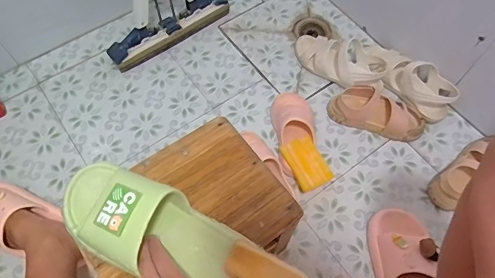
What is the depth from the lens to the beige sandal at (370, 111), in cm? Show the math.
Edges: (331, 98), (425, 126)
True span parallel to the image plane ≈ 22.5 cm
Span in the image = √((425 − 331)² + (126 − 98)²) = 98 px
Focal length ≈ 380 px
Depth = focal length × true span ÷ span in the image = 380 × 22.5 ÷ 98 = 87.2 cm
